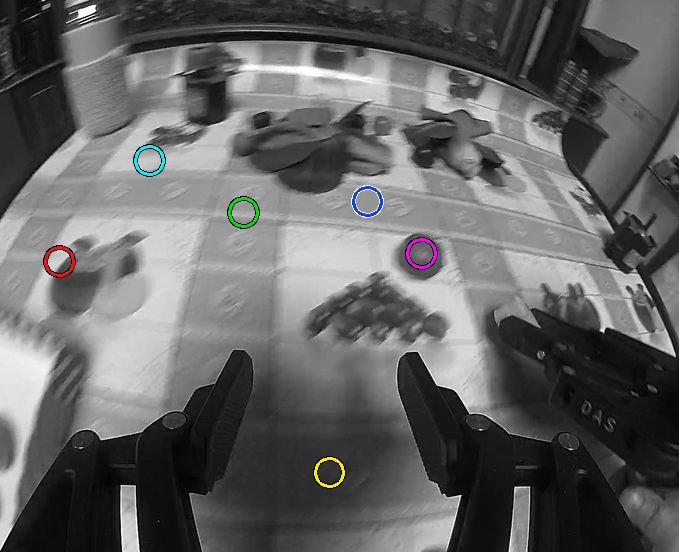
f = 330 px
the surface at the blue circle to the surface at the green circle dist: 0.10 meters
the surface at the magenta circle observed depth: 0.21 meters
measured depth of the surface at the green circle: 0.24 meters
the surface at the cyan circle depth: 0.27 meters
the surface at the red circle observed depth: 0.18 meters
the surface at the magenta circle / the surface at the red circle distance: 0.27 meters
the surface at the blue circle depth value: 0.27 meters
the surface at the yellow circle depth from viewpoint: 0.14 meters
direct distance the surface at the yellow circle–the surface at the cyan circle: 0.31 meters
